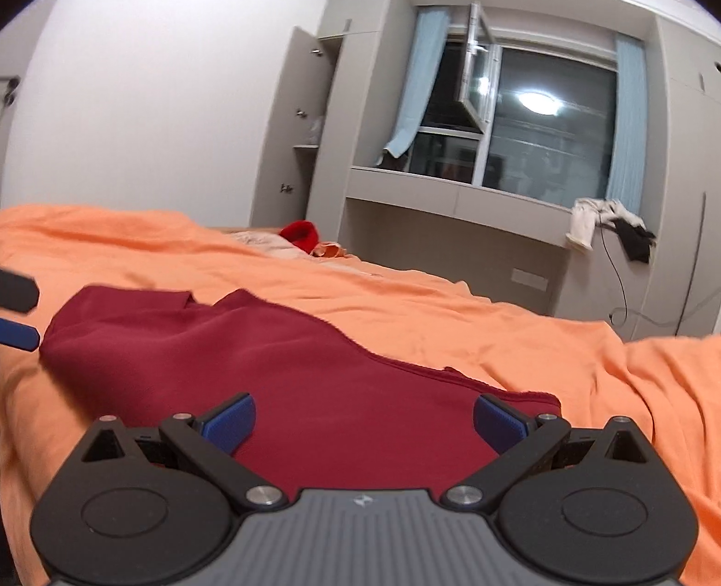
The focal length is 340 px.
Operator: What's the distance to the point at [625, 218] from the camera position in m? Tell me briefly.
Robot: The point at [625, 218] sits about 1.41 m away.
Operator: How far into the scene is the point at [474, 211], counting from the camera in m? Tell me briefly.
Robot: Roughly 1.76 m from the viewpoint.
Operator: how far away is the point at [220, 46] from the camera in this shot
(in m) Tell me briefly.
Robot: Depth: 1.53 m.
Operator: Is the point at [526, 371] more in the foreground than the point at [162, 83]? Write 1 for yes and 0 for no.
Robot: 1
